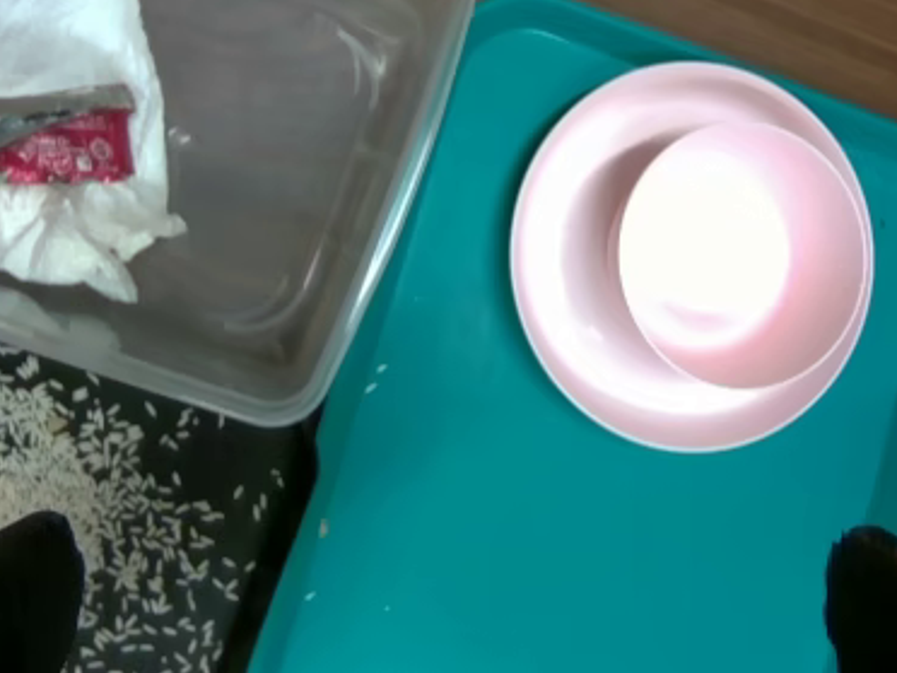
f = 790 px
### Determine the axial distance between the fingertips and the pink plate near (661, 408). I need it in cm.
24.5

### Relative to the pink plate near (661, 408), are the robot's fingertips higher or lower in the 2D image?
lower

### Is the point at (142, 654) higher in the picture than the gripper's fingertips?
no

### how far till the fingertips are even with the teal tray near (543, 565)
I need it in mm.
211

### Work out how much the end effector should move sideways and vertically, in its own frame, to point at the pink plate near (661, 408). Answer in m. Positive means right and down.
(0.099, 0.152)

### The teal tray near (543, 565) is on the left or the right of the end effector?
right

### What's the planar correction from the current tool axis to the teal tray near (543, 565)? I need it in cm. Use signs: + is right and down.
(4.2, 22.1)

